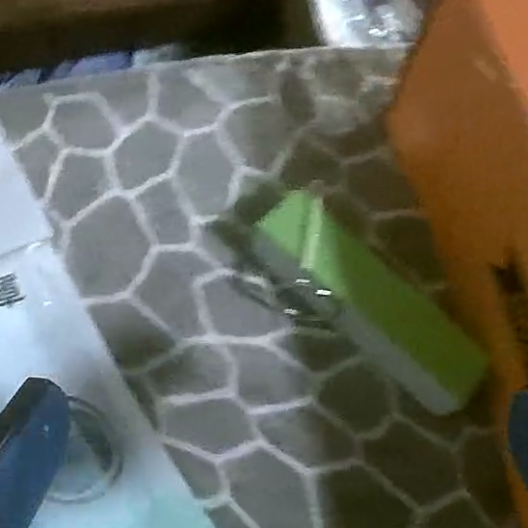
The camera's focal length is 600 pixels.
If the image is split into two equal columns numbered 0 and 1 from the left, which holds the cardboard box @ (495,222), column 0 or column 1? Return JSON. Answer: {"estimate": "column 1"}
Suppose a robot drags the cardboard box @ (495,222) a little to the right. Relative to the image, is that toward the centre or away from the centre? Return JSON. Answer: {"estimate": "away from the centre"}
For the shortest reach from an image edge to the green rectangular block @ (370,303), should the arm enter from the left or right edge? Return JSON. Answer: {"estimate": "right"}
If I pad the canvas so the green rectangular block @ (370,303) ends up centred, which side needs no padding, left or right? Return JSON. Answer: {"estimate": "left"}
